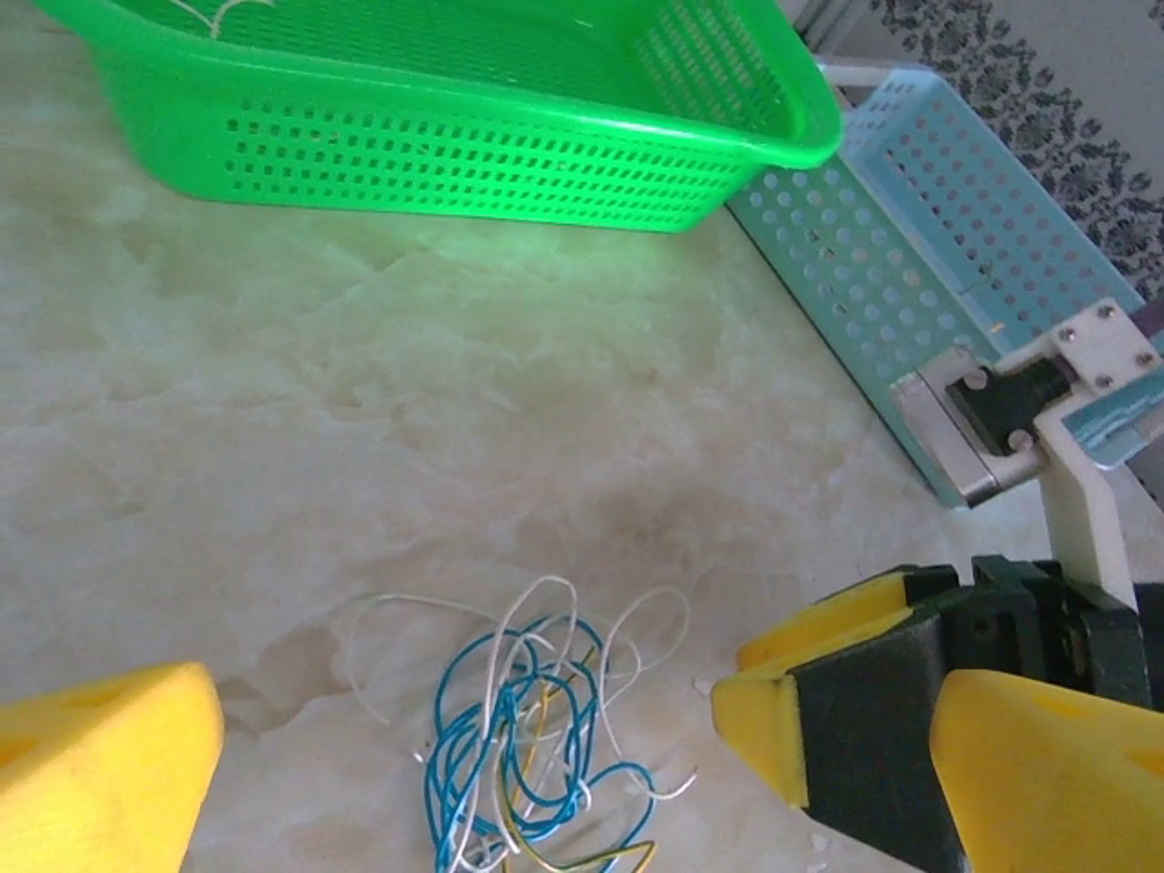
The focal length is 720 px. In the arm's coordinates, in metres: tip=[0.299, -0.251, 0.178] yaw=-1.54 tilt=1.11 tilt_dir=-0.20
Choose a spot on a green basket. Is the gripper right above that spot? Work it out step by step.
Green basket: at (612, 113)
Going straight down, the gripper lands at: (343, 829)
Offset right in the picture: about 0.040 m
Offset up in the picture: about 0.248 m
Picture right, in the arm's axes = (cos(yaw), sin(yaw)) = (cos(-1.54), sin(-1.54)) = (0.031, -1.000)
Picture up, in the arm's axes = (-sin(yaw), cos(yaw)) = (1.000, 0.031)
Move = offset right * picture right + offset up * picture up = 0.040 * (0.031, -1.000) + 0.248 * (1.000, 0.031) = (0.249, -0.032) m
Goal = tip + move = (0.299, -0.251) + (0.249, -0.032) = (0.548, -0.283) m
Distance to move = sqrt(0.249^2 + (-0.032)^2) = 0.251 m
Lined up (within 0.02 m)? 0.251 >= 0.02, so no
